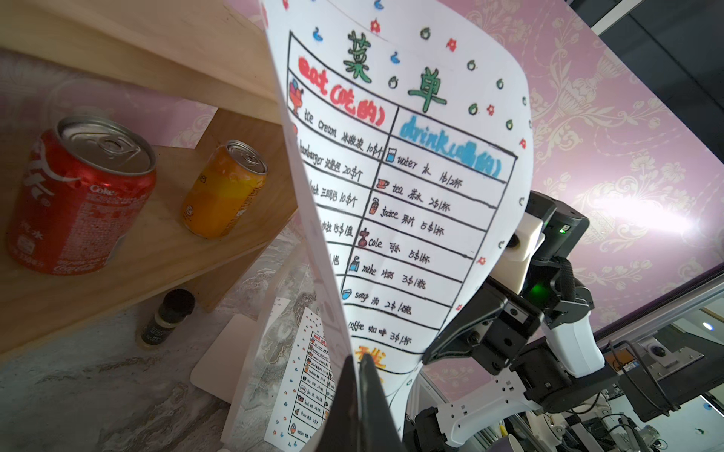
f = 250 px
From the camera, how far is the red can located at 89,177? Tell me briefly.

Roughly 165 mm from the viewpoint.

Find the distance between the orange can located at 230,182 and the menu located at 403,91. Answer in a sentence.

I get 236 mm.

Check the length of the orange can located at 230,182. Tell me briefly.

About 122 mm, I think.

the depth at the small dark bottle? Tell me briefly.

Looks like 366 mm.

